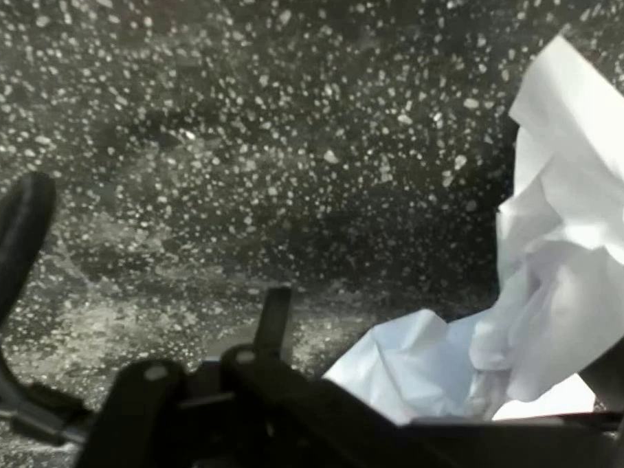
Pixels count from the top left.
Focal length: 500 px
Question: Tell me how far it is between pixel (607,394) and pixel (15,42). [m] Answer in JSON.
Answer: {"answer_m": 0.185}

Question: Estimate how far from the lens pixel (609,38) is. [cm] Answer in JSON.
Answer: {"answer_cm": 12.6}

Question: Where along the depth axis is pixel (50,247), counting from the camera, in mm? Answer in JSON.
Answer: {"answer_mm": 183}

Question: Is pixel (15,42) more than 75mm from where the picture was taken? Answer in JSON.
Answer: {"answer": true}

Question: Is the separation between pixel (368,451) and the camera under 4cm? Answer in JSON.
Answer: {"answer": false}

